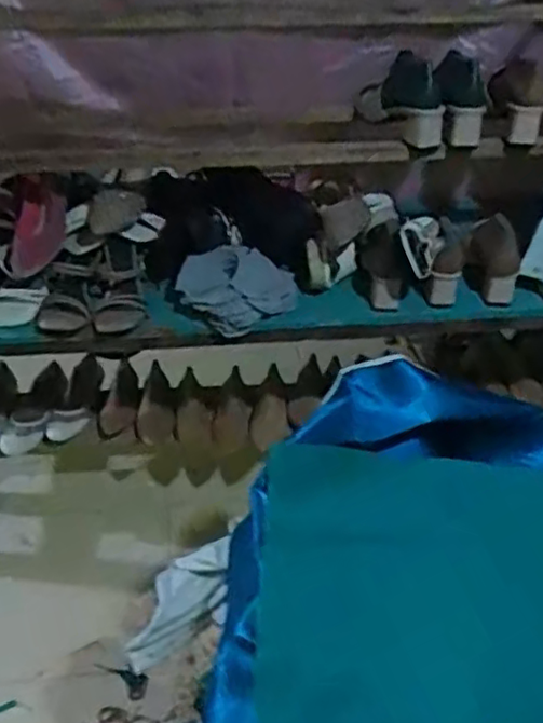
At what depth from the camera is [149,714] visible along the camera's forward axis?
128.8 centimetres

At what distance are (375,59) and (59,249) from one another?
690 millimetres

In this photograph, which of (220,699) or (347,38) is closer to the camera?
(220,699)

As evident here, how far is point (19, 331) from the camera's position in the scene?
113.1cm

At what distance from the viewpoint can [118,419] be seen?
1.563 m

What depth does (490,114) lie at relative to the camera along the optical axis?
120.1 cm

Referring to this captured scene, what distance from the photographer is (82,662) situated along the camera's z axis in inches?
53.13

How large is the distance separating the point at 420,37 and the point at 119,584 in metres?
1.205

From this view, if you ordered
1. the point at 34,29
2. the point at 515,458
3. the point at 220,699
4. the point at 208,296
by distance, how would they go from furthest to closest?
the point at 208,296
the point at 34,29
the point at 515,458
the point at 220,699

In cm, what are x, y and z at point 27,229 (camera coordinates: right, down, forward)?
(-41.5, -22.5, 120.5)

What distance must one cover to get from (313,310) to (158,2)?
52.3 centimetres

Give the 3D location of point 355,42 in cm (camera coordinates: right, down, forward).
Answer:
(15.0, -56.9, 128.8)

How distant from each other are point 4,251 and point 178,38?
0.468 metres

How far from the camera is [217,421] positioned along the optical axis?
1510mm

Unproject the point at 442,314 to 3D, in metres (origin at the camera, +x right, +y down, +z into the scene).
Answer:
(0.299, -0.082, 1.260)

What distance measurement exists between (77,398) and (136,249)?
541mm

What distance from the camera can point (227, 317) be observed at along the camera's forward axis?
3.835 feet

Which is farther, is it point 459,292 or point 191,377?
point 191,377

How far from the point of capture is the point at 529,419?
900 mm

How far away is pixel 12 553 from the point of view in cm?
155.9

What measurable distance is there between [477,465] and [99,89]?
0.889 metres

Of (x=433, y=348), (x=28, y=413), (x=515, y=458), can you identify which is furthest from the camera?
(x=433, y=348)

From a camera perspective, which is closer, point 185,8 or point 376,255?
point 185,8
